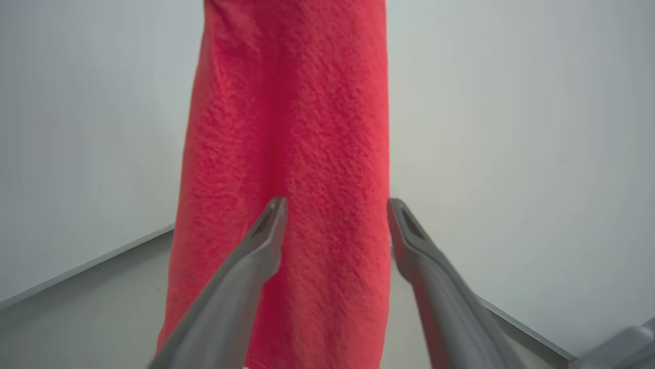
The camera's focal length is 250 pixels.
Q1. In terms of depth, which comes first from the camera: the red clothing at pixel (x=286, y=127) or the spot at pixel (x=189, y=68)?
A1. The red clothing at pixel (x=286, y=127).

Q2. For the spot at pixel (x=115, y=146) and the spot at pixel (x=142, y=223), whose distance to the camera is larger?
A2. The spot at pixel (x=142, y=223).

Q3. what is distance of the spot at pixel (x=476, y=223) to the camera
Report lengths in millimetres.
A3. About 558 millimeters.

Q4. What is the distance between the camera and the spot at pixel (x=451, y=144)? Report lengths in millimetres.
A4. About 531 millimeters.

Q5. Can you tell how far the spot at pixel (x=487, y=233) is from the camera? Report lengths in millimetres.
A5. About 550 millimeters.

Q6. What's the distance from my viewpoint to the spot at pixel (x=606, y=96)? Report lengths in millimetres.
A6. About 365 millimeters.

